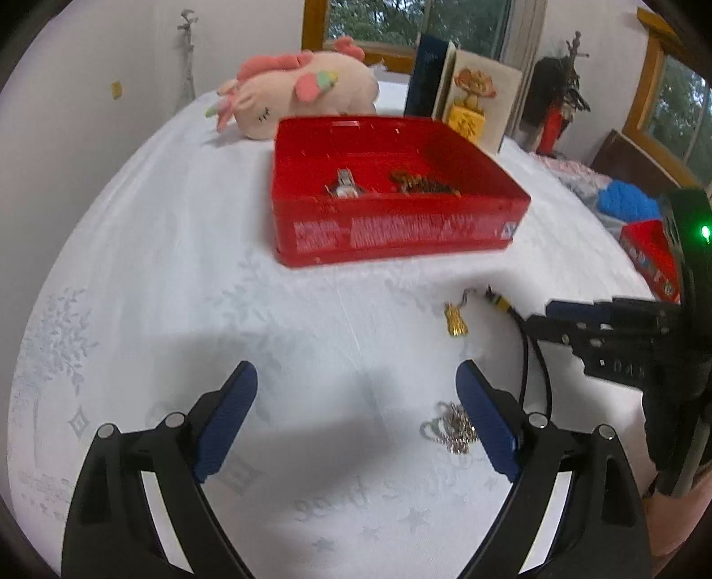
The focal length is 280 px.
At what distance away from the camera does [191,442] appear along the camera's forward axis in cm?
6.1

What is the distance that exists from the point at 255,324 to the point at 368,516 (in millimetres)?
155

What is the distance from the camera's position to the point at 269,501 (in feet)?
0.401

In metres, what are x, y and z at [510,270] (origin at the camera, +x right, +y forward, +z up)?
(0.163, 0.257, 0.021)

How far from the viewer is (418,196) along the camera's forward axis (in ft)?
0.663

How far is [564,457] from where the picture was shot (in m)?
0.049

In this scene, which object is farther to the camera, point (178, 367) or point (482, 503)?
point (178, 367)

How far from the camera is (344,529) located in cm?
11.5

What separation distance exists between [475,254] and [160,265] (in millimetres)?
325

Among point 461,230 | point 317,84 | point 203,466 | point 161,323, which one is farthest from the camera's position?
point 317,84

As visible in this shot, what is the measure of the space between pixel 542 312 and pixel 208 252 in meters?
0.334

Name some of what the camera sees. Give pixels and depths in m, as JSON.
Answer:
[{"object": "red tin", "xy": [392, 231], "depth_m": 0.225}]

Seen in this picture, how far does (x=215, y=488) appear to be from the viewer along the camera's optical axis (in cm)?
12.1

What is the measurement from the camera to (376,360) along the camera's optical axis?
0.188m

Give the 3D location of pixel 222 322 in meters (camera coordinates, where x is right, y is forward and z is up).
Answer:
(-0.104, 0.196, -0.026)

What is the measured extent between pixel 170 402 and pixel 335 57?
555 mm

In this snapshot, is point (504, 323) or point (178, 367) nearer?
point (178, 367)

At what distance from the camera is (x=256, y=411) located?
0.520ft
